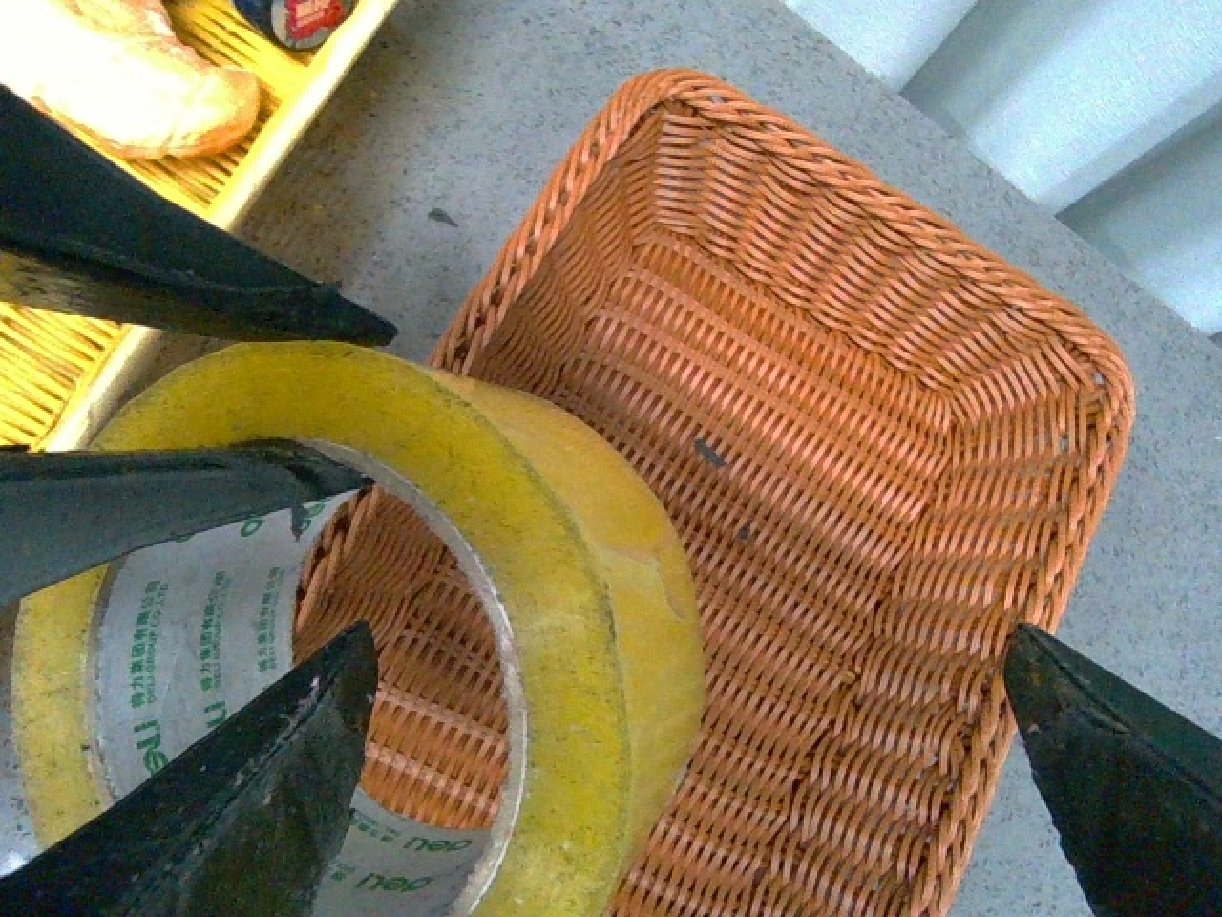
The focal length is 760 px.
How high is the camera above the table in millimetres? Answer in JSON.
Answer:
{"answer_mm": 316}
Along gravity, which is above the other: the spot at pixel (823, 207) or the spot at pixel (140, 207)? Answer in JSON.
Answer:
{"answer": "spot at pixel (140, 207)"}
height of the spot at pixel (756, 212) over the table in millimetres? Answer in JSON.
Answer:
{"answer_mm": 37}
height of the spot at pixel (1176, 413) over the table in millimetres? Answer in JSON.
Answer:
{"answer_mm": 0}
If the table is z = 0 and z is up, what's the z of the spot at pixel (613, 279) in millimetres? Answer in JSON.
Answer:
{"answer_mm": 17}
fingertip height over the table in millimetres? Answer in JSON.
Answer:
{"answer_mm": 218}
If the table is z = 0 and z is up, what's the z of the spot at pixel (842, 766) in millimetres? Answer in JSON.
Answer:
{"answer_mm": 31}
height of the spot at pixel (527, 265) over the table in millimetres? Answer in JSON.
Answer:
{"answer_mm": 66}
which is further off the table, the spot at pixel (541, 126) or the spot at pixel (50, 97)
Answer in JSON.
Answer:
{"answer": "spot at pixel (50, 97)"}
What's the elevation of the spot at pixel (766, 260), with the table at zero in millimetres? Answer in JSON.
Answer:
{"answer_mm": 24}
